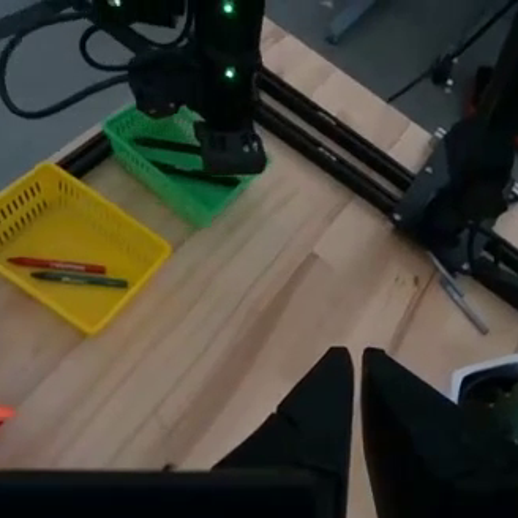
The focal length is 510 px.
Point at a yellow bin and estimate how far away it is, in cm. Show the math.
Location: (48, 220)
Edge pixels: (28, 291), (96, 192)
Apparent span = sqrt((96 - 28)**2 + (291 - 192)**2) = 120 px
Physical span ~ 11.4 cm
Distance from the camera = focal length * physical span / apparent span = 510 * 11.4 / 120 = 48.5 cm
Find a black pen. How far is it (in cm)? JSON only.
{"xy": [57, 277], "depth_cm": 49.0}
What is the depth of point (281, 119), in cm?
67.0
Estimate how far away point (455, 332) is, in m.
0.623
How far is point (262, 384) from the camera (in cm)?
51.7
